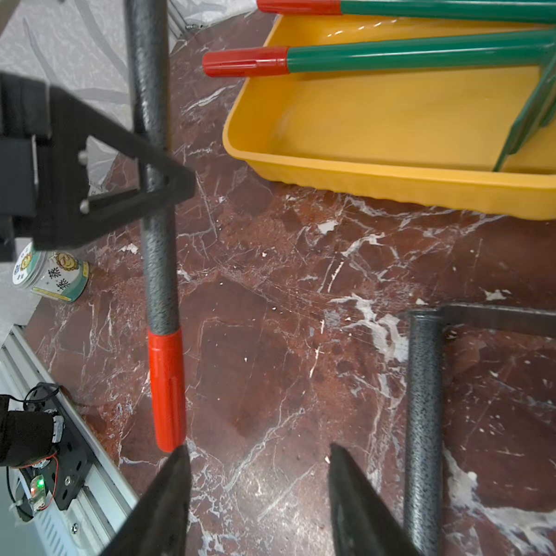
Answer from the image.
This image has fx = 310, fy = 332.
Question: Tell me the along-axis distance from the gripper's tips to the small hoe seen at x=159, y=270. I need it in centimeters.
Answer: 12.2

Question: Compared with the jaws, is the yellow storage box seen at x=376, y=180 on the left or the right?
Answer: right

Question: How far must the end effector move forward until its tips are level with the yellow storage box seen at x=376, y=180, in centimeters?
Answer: 20.7

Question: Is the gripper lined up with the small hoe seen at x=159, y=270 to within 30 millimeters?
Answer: nope

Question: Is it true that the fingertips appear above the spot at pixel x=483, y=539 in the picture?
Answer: yep

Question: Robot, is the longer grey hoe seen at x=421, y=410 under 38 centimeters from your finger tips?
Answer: yep

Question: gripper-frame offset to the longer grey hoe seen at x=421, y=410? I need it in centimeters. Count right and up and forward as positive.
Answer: (11.2, -8.3, 9.4)

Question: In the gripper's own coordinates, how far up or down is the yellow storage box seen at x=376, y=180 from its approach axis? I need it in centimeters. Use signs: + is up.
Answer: 4.0

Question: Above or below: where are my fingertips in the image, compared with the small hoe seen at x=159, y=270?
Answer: below

